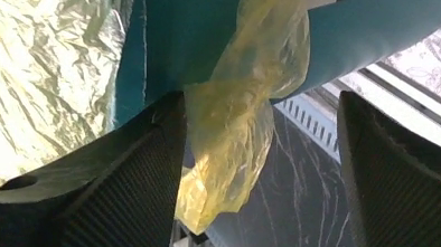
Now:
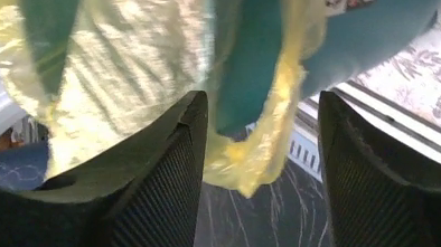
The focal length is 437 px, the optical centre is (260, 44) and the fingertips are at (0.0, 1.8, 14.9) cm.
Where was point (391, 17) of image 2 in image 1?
[411, 0]
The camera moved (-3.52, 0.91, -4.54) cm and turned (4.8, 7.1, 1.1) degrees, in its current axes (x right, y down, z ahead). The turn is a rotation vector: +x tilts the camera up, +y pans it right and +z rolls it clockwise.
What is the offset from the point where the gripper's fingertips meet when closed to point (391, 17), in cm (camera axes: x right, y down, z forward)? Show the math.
Same point in image 1: (411, 0)
Lens distortion: small
Corrected for the turn = (411, 0) rotated by (-4.8, -7.1, -1.1) degrees = (351, 35)
Shift in x = 351 - 391 = -40 px
Pixels from centre = 351 - 260 = 91 px
Depth = (focal length · move right - pixels from centre · move ahead) / shift = (437 · (-3.52) - 91 · (-4.54)) / (-40) = (-1538.24 - (-413.14)) / (-40) = -1125.1 / (-40) = 28.1 cm
Right of the camera = (x - centre x) · depth / focal length = (391 - 260) · 28.1 / 437 = 8.4 cm
Down from the camera = (y - centre y) · depth / focal length = (17 - 44) · 28.1 / 437 = -1.7 cm
Offset = (right, down, depth) - fingertips = (8.4, -1.7, 28.1) - (0.0, 1.8, 14.9) = (8.4, -3.5, 13.2) cm
Between the fingers? no
